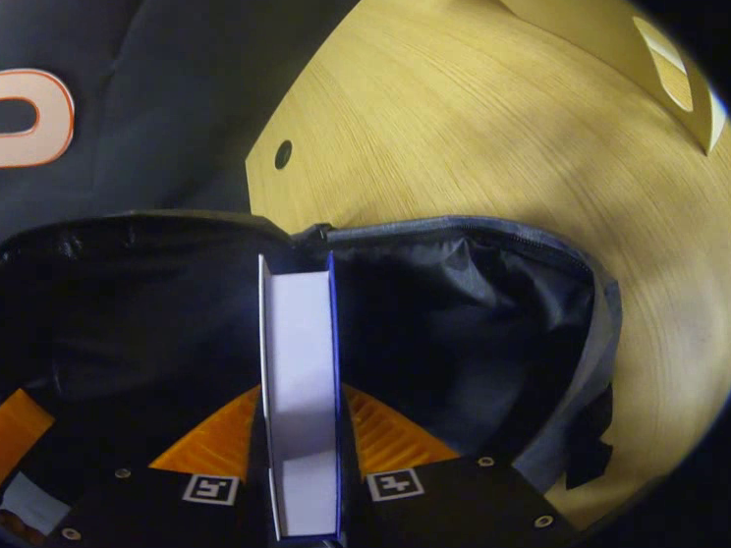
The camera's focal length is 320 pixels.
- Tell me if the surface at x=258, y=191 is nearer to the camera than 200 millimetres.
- No
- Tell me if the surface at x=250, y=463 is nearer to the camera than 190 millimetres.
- Yes
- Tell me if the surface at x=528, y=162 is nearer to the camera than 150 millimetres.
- No
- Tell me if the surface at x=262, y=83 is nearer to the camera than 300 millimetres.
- No
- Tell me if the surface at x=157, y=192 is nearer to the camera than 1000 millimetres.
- Yes
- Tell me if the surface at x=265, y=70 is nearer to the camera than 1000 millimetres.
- Yes
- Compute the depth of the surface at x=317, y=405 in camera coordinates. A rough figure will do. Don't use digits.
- One hundred twenty-three millimetres
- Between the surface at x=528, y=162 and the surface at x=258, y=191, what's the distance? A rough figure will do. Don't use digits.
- Four hundred ninety-nine millimetres
